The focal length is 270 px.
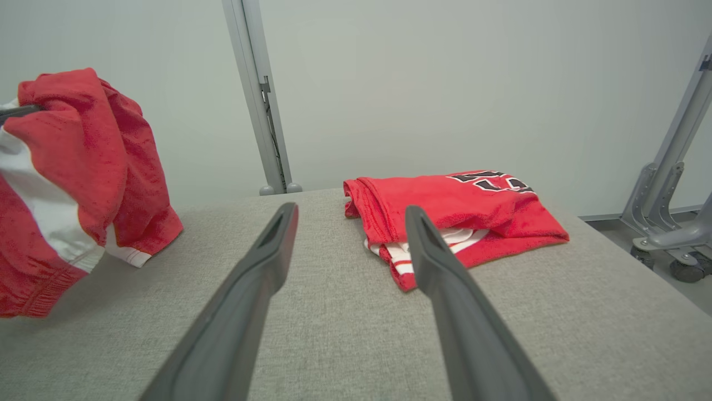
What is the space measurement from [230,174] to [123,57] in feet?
1.016

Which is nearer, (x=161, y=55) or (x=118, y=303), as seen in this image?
(x=118, y=303)

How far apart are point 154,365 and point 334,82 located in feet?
1.800

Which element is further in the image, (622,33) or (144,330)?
(622,33)

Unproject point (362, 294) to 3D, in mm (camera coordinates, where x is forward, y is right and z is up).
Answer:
(223, 7, -80)

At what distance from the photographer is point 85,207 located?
0.599 ft

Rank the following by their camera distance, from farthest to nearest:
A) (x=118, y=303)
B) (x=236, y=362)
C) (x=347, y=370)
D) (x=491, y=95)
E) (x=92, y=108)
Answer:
(x=491, y=95), (x=118, y=303), (x=92, y=108), (x=347, y=370), (x=236, y=362)

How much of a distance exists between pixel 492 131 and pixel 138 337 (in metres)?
0.725

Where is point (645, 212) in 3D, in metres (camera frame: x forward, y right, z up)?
(0.689, 0.779, -0.041)

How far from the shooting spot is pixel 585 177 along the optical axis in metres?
0.728

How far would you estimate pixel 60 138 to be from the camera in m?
0.174

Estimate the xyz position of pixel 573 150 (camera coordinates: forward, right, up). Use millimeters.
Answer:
(686, 568, 122)

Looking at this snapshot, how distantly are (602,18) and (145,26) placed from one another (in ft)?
3.045

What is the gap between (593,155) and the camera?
0.695 meters

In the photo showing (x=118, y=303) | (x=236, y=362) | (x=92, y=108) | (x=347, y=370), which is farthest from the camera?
(x=118, y=303)

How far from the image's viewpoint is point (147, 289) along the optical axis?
0.239 m

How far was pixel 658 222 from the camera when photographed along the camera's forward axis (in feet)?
2.170

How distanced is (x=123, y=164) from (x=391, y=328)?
0.243 m

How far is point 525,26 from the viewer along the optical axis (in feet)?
1.781

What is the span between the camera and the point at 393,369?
0.563 feet

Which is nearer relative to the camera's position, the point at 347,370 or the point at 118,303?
the point at 347,370

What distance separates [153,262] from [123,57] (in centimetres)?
50.7

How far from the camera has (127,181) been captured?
0.757 ft
